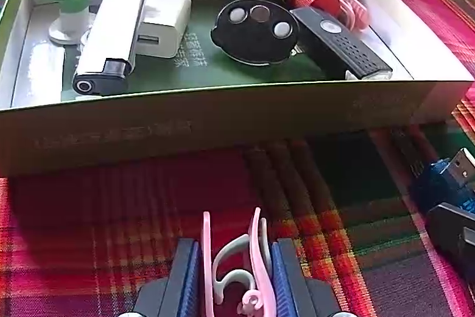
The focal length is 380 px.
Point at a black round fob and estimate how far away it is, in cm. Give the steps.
Location: (254, 30)
Edges: (216, 18), (295, 45)
Apparent size = √((295 − 216)² + (45 − 18)²) = 83 px
Actual size ≈ 4.5 cm
Distance from the camera = focal length × actual size / apparent size = 380 × 4.5 / 83 = 20.6 cm
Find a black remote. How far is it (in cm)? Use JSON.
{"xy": [339, 52], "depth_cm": 18.8}
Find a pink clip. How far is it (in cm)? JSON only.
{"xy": [257, 305], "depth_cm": 11.1}
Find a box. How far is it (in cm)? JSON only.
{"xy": [27, 123], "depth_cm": 11.5}
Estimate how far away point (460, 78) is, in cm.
18.4
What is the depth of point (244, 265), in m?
0.128
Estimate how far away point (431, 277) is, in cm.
13.7
